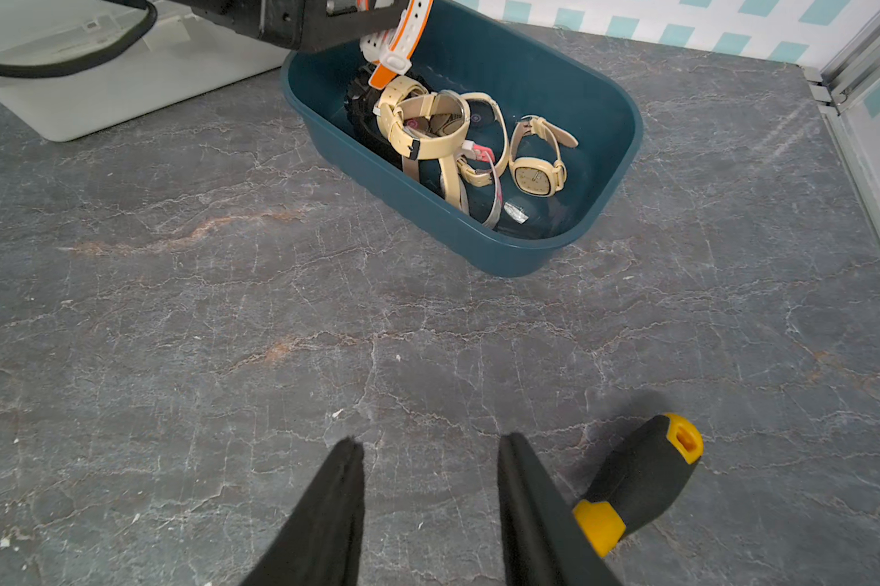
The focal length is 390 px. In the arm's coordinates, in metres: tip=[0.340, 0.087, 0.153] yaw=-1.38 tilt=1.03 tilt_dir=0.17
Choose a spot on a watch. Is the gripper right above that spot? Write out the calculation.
Watch: at (413, 4)
Where the gripper would land: (422, 491)
Gap right in the image ~ -0.010 m
Gap up in the image ~ 0.222 m
Image right, in the arm's axes = (cos(yaw), sin(yaw)) = (cos(-1.38), sin(-1.38)) = (0.190, -0.982)
Image up, in the arm's axes = (-sin(yaw), cos(yaw)) = (0.982, 0.190)
Move = gap right * image right + gap up * image up = -0.010 * (0.190, -0.982) + 0.222 * (0.982, 0.190) = (0.216, 0.052) m
Goal = tip + move = (0.340, 0.087) + (0.216, 0.052) = (0.556, 0.139) m
Length of the move = sqrt(0.216**2 + 0.052**2) = 0.222 m
Lined up (within 0.02 m)? 0.222 >= 0.02, so no
